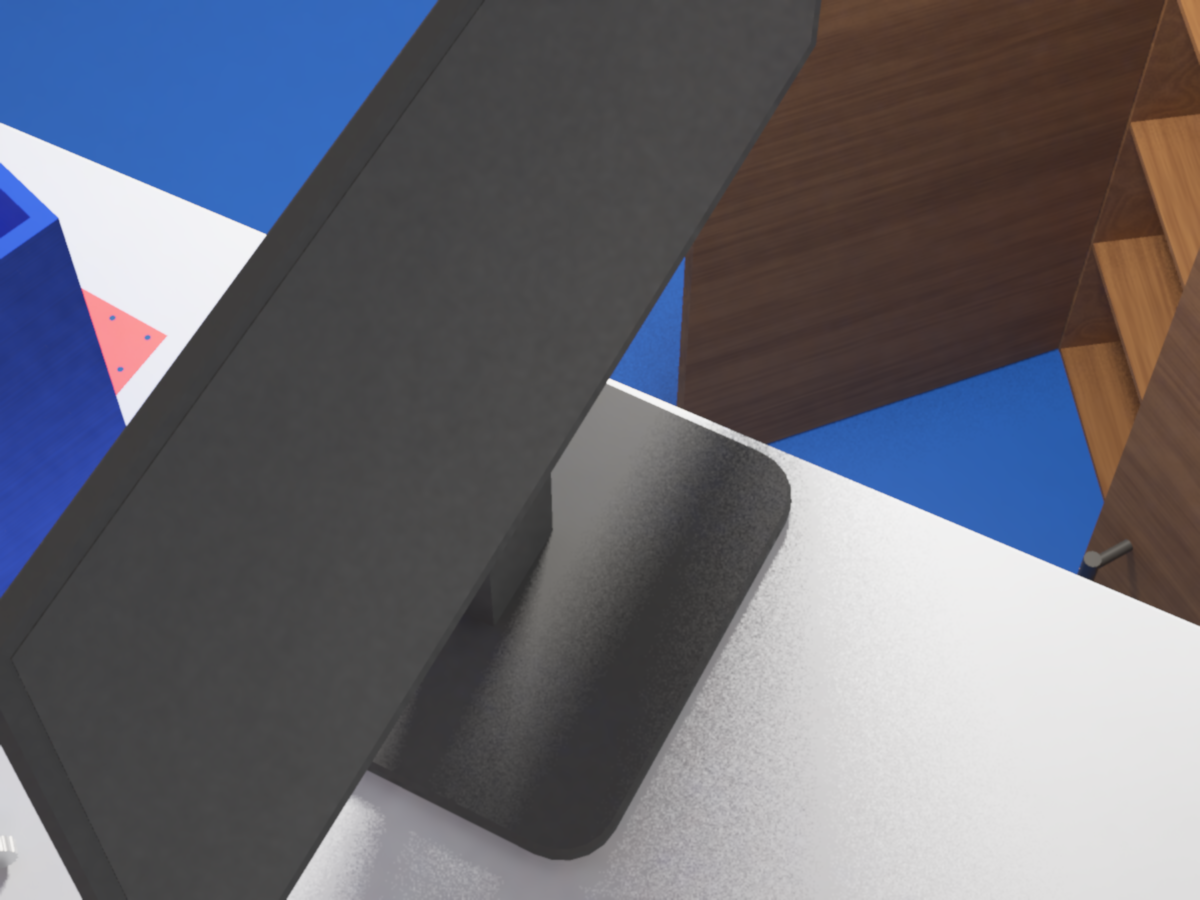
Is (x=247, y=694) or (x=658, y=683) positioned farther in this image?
(x=658, y=683)

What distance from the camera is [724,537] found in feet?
3.560

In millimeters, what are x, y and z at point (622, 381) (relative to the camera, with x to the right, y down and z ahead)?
(19, -59, 2063)

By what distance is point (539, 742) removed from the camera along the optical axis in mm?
1034

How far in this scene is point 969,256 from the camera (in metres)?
1.890

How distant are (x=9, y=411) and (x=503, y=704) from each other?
0.245 meters

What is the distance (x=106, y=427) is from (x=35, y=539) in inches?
2.47

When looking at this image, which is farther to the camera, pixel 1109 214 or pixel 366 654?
pixel 1109 214

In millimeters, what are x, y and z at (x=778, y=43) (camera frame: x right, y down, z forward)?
(78, -178, 1052)

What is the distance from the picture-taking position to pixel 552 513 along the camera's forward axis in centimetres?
109.1

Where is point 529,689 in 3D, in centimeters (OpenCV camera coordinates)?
(-3.1, 10.5, 104.7)

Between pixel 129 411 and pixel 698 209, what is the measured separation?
0.291 metres

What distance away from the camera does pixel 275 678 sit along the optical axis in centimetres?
78.8

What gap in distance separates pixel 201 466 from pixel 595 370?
36.0 cm

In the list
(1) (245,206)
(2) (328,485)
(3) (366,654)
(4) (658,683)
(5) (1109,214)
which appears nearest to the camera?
(2) (328,485)

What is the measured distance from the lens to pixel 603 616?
3.493 ft

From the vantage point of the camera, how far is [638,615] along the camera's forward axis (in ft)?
3.494

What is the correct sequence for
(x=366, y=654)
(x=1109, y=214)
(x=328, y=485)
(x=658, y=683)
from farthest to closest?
(x=1109, y=214)
(x=658, y=683)
(x=366, y=654)
(x=328, y=485)

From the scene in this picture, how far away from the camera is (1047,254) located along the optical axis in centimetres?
193.4

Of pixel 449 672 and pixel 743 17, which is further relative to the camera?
pixel 449 672

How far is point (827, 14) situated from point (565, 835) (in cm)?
72.6

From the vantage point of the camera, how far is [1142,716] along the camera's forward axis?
1.052 metres

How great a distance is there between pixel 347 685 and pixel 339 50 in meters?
1.467
